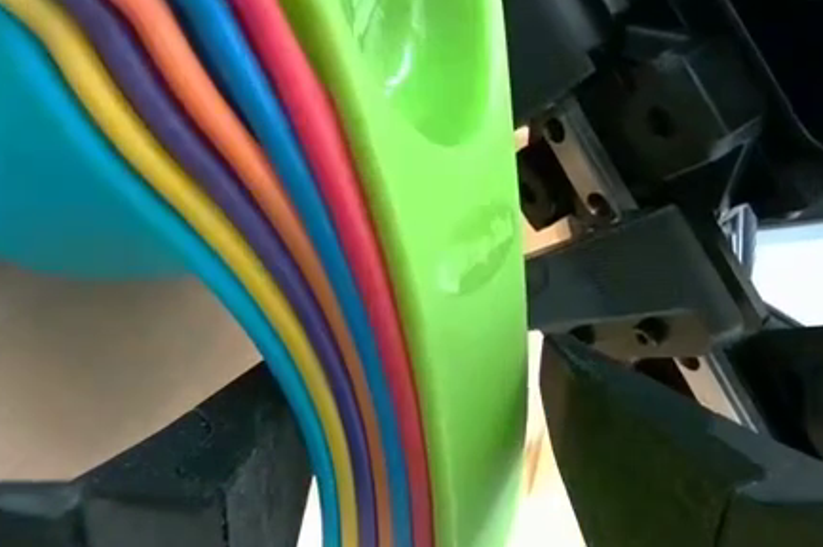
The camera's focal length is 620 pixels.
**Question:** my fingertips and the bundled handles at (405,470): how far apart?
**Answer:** 2.7 cm

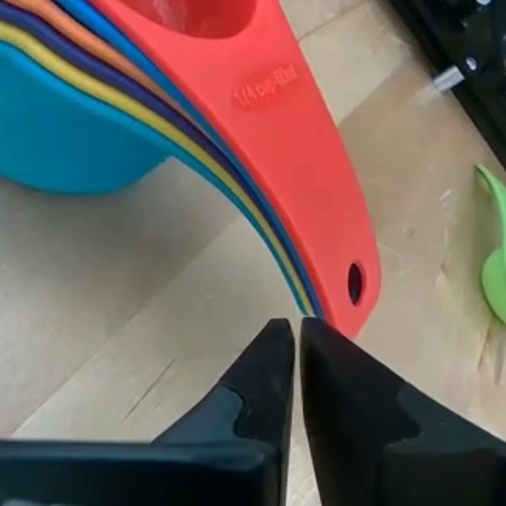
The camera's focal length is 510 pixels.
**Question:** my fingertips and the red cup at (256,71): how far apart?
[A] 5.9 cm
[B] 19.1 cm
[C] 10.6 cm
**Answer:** A

